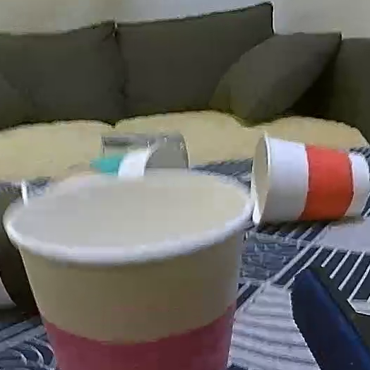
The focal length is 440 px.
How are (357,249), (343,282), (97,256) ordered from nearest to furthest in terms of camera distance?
(97,256)
(343,282)
(357,249)

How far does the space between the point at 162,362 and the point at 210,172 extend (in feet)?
1.460

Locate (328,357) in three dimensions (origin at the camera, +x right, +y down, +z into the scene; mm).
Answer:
(36, 42, 97)

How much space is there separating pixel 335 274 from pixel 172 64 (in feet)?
3.815

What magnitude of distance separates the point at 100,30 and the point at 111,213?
1344mm

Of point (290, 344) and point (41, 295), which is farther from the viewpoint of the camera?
point (290, 344)

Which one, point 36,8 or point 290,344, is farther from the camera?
point 36,8

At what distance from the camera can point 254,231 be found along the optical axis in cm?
34.7

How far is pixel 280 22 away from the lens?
1527mm

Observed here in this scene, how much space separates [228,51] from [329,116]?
0.414m

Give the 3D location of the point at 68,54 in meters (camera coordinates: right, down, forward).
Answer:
(-0.365, -0.411, 1.302)

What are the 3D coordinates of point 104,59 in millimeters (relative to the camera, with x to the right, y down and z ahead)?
(-252, -402, 1338)

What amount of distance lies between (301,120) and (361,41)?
247mm

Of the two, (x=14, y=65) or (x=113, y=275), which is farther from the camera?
(x=14, y=65)

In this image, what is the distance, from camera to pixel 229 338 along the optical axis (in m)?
0.134

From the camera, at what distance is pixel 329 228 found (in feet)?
1.115

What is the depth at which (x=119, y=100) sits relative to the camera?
136.7cm

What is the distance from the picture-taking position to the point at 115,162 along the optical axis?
34.9 cm

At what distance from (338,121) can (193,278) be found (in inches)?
40.95

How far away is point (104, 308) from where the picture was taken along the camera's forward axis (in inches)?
4.13

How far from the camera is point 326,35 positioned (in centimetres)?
100.2

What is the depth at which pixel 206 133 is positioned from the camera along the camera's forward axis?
3.178 feet

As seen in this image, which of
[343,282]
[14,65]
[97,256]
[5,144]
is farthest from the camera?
[14,65]
